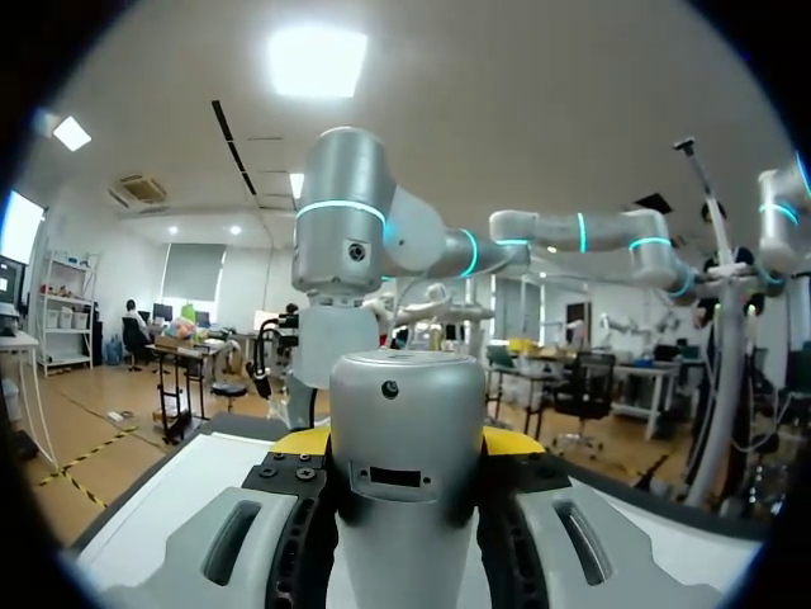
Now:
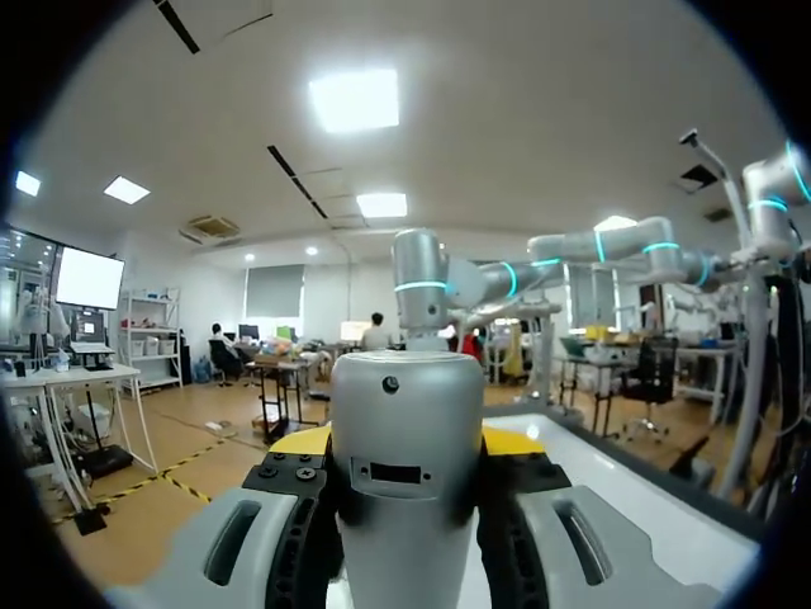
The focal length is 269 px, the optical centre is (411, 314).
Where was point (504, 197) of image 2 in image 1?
[445, 196]
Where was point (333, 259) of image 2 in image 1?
[256, 242]
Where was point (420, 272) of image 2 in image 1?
[345, 181]
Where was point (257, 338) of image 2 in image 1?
[170, 320]
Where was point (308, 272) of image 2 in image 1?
[229, 253]
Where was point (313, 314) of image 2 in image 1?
[228, 299]
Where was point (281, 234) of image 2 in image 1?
[208, 207]
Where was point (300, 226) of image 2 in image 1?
[228, 201]
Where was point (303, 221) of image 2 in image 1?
[232, 195]
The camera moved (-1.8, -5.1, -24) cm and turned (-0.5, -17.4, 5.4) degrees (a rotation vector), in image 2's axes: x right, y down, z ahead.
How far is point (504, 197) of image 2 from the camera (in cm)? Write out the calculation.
In image 1: (445, 196)
Lens distortion: too large to triangulate
Depth ≈ 304.5 cm
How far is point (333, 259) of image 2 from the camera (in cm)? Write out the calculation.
In image 1: (256, 242)
Lens distortion: too large to triangulate
Depth ≈ 495.6 cm
